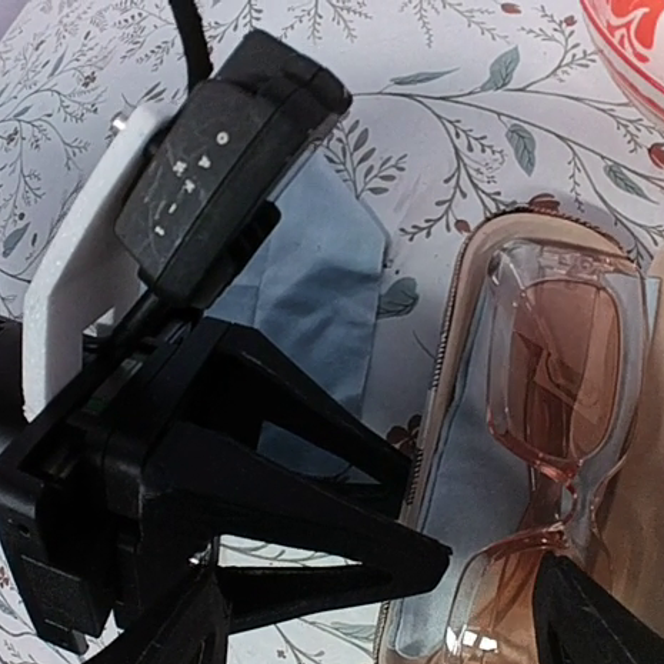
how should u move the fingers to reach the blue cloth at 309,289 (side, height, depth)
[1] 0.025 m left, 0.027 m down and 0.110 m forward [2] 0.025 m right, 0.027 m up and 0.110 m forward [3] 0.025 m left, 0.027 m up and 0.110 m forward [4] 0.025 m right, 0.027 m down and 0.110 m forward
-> 3
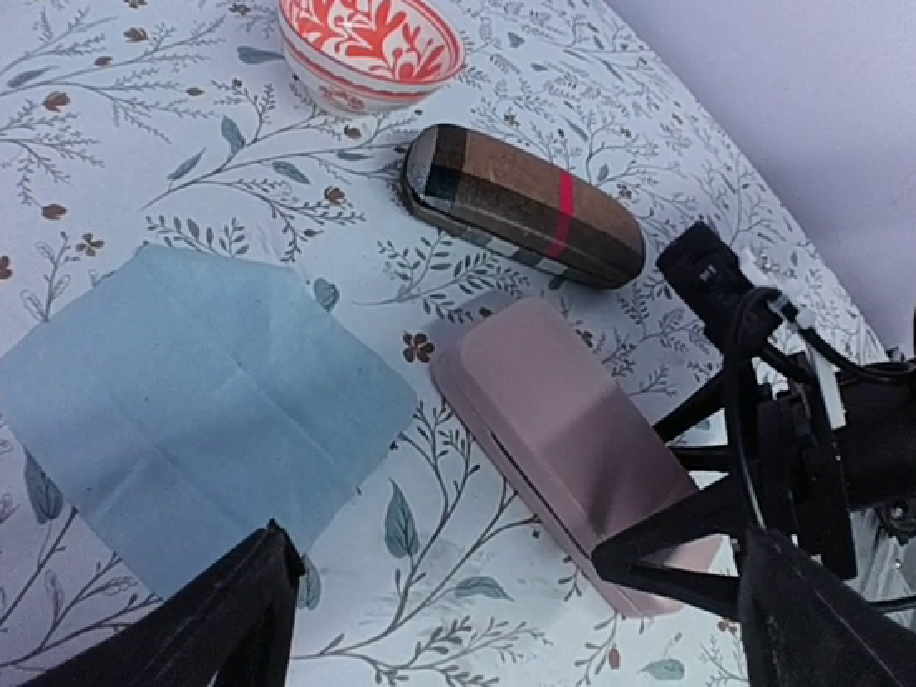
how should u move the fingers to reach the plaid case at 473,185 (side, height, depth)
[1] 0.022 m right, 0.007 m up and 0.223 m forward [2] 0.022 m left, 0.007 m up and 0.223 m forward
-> 2
